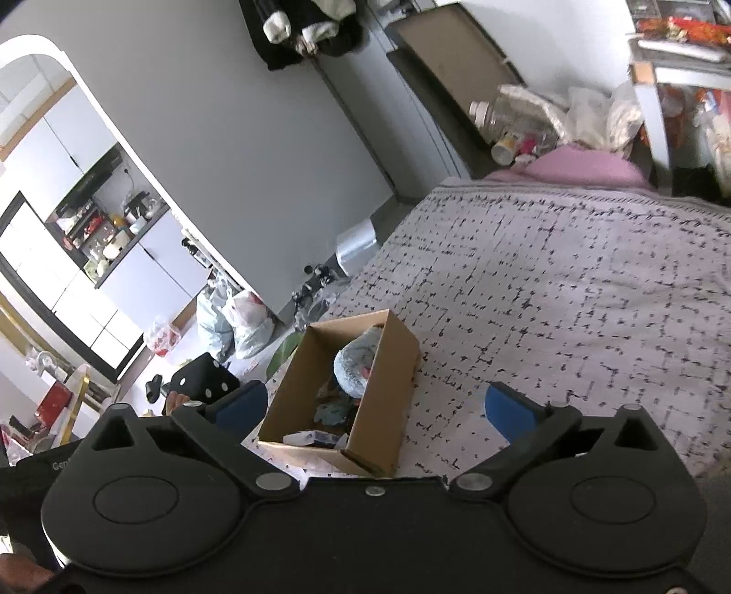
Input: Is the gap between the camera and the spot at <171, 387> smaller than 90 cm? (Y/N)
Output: N
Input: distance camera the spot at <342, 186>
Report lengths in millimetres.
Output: The camera is 1597 mm from the spot at <342, 186>.
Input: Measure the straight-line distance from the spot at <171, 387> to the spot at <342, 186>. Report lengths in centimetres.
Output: Roughly 123.4 cm.
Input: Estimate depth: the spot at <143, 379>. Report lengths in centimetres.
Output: It's 212.8 cm away.
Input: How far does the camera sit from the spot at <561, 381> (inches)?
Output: I'd estimate 12.6 in.
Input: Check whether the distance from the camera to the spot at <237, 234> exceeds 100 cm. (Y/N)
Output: Y
